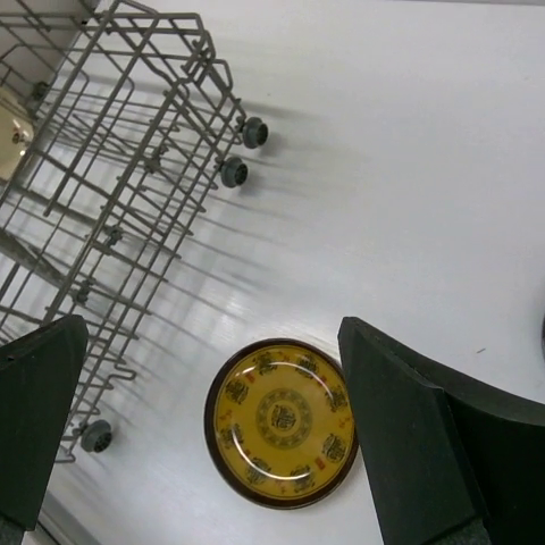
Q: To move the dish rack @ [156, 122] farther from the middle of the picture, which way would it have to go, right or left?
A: Left.
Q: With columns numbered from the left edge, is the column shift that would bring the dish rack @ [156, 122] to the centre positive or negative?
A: Positive.
